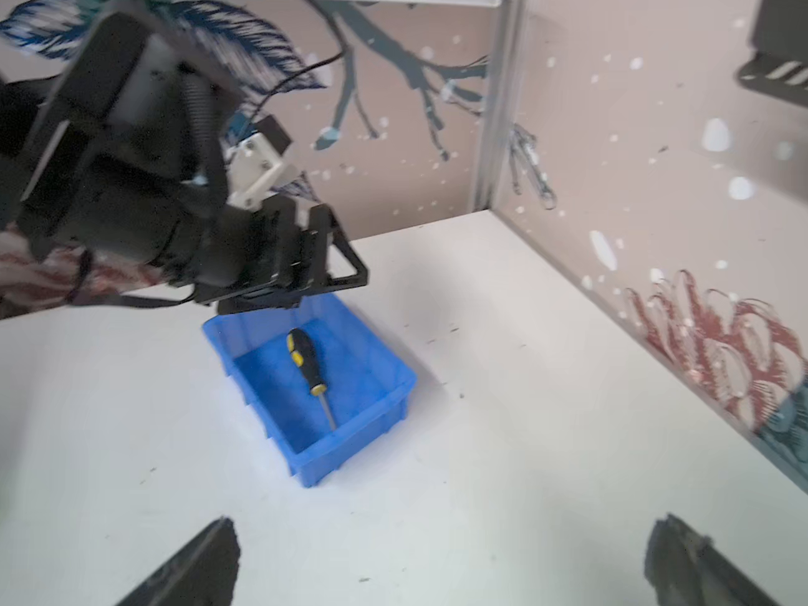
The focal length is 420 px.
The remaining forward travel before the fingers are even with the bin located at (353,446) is 23.1 centimeters.
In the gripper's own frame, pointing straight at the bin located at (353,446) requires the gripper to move down.
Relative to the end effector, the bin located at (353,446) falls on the left.
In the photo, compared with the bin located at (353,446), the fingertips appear lower.
